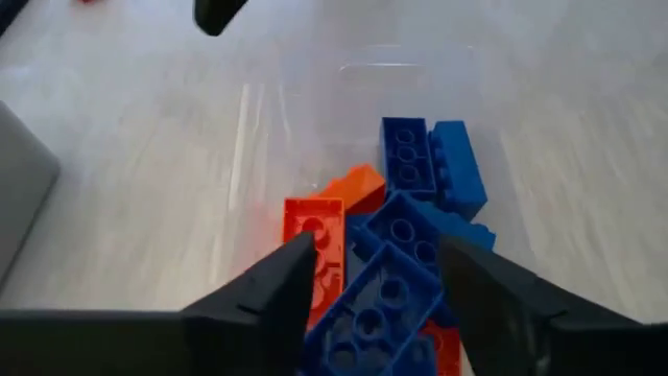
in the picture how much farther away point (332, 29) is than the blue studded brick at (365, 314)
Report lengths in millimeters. 210 millimeters.
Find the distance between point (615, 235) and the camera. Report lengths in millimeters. 230 millimeters.
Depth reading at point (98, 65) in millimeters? 323 millimeters.
